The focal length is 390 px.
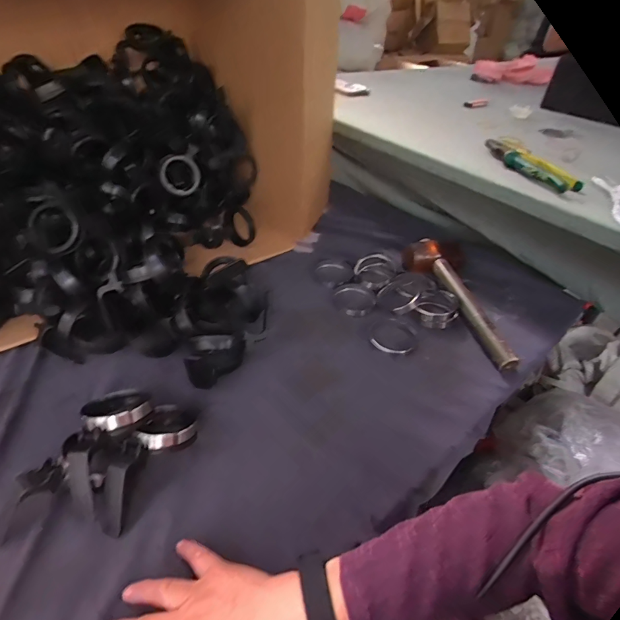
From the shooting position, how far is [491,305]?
0.667m

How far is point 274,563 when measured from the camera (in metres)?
0.364

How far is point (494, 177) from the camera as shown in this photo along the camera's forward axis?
2.248ft

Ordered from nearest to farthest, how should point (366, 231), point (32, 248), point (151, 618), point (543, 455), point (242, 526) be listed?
point (151, 618), point (242, 526), point (32, 248), point (543, 455), point (366, 231)

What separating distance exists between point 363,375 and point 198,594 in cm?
29.7

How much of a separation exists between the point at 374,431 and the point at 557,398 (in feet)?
1.393

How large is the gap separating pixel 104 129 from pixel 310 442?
58.2 centimetres

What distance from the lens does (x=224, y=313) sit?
1.914 ft

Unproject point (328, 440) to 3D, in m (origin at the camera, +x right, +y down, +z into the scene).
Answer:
(0.021, 0.152, 0.459)

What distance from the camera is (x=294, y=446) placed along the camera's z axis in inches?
17.80

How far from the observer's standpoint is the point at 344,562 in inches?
12.51

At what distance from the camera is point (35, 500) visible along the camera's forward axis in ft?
1.270

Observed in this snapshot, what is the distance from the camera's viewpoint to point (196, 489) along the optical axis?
16.26 inches

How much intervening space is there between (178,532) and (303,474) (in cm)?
13.4

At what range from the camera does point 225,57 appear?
0.693 meters

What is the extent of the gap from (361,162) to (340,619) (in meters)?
0.876

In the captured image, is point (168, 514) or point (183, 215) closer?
point (168, 514)

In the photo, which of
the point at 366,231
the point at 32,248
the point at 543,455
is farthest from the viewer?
the point at 366,231

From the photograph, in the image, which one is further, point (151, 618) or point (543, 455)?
point (543, 455)

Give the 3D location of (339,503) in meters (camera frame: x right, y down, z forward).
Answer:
(0.030, 0.197, 0.401)

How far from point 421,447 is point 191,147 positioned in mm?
615

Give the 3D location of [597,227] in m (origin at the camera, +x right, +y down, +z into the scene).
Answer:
(0.386, -0.110, 0.529)

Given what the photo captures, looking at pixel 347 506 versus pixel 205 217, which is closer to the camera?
pixel 347 506
